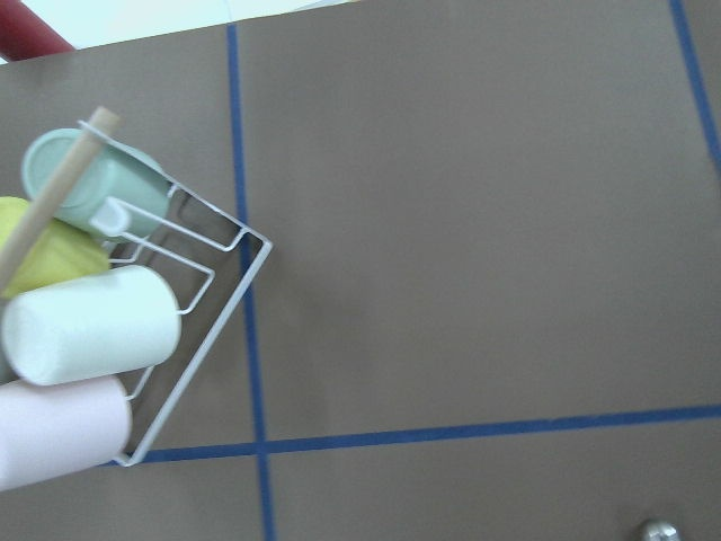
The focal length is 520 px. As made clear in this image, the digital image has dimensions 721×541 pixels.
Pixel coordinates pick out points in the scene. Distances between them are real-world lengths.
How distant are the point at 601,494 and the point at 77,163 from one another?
1.329ft

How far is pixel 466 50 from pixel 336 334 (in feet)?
0.87

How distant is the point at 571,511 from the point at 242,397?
271 millimetres

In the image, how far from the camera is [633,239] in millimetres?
402

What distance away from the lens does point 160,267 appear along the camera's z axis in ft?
1.56

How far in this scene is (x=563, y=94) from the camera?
0.43 metres

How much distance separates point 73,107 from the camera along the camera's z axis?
511 millimetres

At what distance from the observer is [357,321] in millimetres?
434

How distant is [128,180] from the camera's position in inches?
11.74

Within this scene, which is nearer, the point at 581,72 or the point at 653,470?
the point at 653,470

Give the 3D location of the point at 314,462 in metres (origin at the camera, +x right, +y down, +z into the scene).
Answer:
(-0.038, 0.154, 0.426)

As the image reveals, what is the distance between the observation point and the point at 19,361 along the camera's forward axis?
0.28 m

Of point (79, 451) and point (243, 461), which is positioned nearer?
point (79, 451)

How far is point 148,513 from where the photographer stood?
1.467 feet

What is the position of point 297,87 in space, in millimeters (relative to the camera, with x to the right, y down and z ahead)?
(-57, -167, 471)

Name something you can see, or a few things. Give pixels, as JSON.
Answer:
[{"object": "wire cup rack", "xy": [190, 304]}]

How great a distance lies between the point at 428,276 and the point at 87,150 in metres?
0.26

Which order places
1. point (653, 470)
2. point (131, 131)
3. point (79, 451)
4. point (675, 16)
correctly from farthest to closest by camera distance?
point (131, 131) > point (675, 16) > point (653, 470) > point (79, 451)
